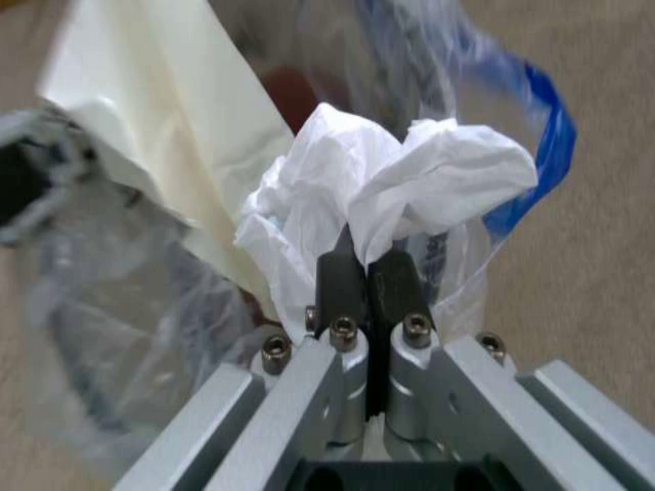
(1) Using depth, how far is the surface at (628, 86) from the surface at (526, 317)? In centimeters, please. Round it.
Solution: It comes to 40 cm.
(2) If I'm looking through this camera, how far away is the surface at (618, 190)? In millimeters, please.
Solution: That's 551 mm.
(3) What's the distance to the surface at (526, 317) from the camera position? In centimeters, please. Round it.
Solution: 52 cm from the camera.
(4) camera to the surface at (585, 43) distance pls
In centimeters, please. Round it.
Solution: The surface at (585, 43) sits about 66 cm away.
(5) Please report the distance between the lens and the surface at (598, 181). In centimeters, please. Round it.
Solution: I'd say 56 cm.
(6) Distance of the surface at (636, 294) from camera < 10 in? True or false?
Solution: false
